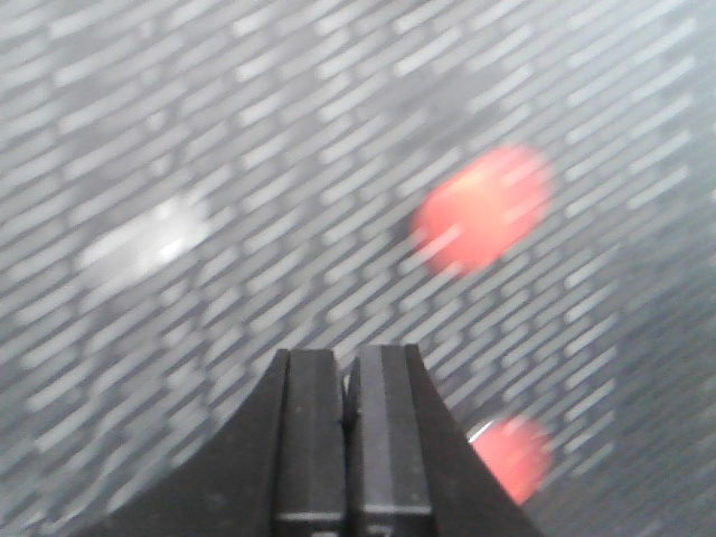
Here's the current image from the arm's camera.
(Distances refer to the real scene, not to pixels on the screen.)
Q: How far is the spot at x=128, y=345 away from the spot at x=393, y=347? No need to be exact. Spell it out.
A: Fourteen centimetres
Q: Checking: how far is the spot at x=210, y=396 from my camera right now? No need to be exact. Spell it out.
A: Twenty-two centimetres
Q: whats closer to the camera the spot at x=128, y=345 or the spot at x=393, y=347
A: The spot at x=393, y=347
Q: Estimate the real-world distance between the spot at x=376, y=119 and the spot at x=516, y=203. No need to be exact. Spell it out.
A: Seven centimetres
